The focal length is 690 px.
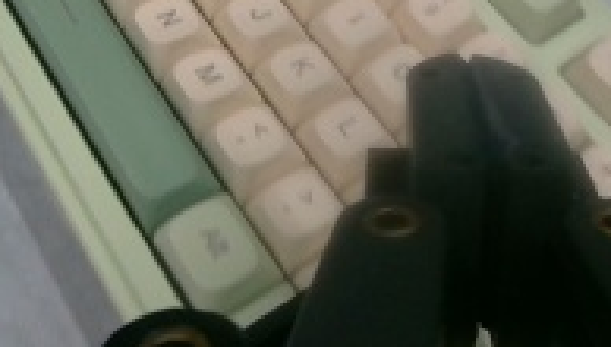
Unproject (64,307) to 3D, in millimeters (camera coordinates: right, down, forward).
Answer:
(-52, 29, 165)

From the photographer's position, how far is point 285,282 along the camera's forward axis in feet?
0.468

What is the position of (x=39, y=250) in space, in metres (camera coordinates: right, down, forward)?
(-0.060, 0.017, 0.170)

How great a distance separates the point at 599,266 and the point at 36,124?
133 millimetres

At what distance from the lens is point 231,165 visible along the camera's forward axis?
0.492 ft

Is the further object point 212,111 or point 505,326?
point 212,111

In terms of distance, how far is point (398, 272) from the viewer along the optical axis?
0.216 ft

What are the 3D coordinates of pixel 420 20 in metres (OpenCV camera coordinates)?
(0.028, -0.038, 0.164)

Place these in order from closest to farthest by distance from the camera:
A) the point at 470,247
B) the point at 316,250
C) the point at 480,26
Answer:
the point at 470,247
the point at 316,250
the point at 480,26

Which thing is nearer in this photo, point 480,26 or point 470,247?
point 470,247

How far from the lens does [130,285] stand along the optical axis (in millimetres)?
146

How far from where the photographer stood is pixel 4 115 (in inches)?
7.32

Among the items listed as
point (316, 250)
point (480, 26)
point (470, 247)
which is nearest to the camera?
point (470, 247)

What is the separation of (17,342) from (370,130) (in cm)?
8.8

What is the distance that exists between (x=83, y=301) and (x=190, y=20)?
6.8 cm

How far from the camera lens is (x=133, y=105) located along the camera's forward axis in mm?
156

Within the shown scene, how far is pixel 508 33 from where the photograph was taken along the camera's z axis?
16.7 centimetres

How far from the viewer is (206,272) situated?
0.455 ft

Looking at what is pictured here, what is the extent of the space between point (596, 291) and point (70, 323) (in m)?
0.128

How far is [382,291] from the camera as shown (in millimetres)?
64

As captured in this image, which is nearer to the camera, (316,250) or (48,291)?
(316,250)

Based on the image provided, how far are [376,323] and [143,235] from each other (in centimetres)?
10.0
